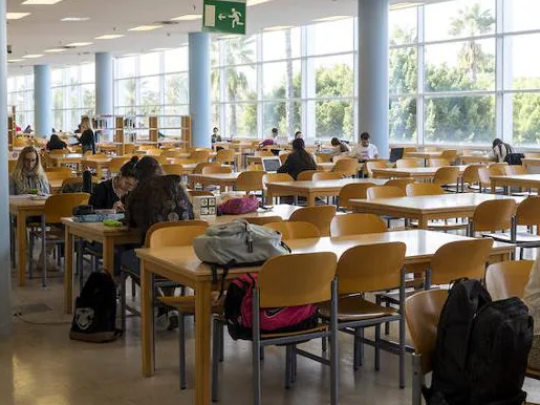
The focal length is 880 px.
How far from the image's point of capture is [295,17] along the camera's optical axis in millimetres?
18277

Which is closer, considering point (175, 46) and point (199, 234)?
point (199, 234)

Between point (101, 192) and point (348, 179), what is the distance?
3588 mm

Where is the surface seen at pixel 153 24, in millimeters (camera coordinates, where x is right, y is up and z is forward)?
(-2572, 3935, 19235)

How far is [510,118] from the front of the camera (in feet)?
53.2

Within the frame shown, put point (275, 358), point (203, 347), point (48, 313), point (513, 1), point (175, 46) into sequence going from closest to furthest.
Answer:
point (203, 347)
point (275, 358)
point (48, 313)
point (513, 1)
point (175, 46)

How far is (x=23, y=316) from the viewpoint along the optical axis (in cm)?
660

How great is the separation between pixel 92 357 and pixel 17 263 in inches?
123

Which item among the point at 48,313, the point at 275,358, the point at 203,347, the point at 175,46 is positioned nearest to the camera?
the point at 203,347

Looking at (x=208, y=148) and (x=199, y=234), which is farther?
(x=208, y=148)

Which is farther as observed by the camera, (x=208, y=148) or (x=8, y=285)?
(x=208, y=148)

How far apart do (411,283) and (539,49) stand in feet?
37.6

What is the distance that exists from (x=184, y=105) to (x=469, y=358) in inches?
970

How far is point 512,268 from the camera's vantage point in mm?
3854

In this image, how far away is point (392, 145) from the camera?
18.3m

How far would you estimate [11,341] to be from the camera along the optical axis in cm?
592

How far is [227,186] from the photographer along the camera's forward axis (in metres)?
10.6

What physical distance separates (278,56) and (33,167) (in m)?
14.2

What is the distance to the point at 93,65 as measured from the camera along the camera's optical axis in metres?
33.1

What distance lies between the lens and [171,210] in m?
5.89

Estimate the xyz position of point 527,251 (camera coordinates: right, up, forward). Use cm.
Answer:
(267, -50, 913)

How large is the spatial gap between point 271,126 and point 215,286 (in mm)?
18594

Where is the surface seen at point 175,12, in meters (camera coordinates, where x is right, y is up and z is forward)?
(-1.85, 3.73, 17.03)
